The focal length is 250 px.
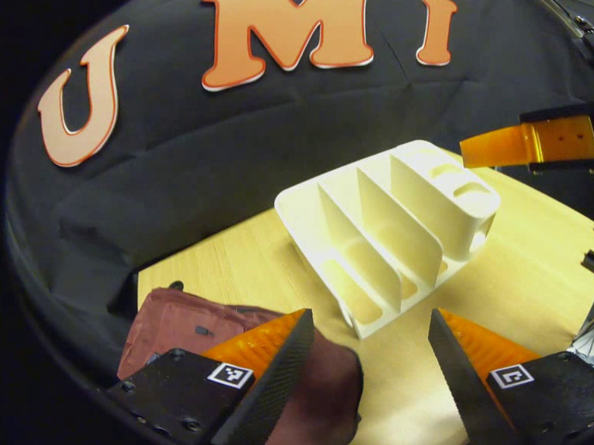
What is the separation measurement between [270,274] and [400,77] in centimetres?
64.6

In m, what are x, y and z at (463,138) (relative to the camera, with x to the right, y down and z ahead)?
(0.677, -0.417, 0.792)

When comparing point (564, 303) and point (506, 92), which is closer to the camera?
point (564, 303)

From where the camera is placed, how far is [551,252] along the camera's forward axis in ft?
0.983

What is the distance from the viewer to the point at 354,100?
1.664ft

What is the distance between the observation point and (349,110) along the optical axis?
530 millimetres

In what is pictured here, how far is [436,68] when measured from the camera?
0.498 meters

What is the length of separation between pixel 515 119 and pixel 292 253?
4.066 feet

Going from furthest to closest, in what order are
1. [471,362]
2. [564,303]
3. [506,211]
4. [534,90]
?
[534,90] > [506,211] > [564,303] > [471,362]

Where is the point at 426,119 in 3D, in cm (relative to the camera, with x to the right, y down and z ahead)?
(40.2, -39.3, 64.5)

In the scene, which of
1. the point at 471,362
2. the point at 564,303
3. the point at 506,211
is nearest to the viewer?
the point at 471,362

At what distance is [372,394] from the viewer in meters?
0.274

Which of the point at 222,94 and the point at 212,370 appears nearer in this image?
the point at 212,370

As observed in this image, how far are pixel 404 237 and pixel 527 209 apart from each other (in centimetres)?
38.9

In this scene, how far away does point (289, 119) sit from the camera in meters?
0.499

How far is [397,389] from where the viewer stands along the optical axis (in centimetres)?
26.7

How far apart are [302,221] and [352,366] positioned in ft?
0.991

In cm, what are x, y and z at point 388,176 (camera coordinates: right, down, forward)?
(19.3, -11.4, 48.3)

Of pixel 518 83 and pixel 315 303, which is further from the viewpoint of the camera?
pixel 518 83

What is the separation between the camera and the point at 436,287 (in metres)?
0.374

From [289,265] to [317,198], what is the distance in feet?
0.594

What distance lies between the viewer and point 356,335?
14.28 inches

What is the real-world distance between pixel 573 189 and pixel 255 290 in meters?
1.448
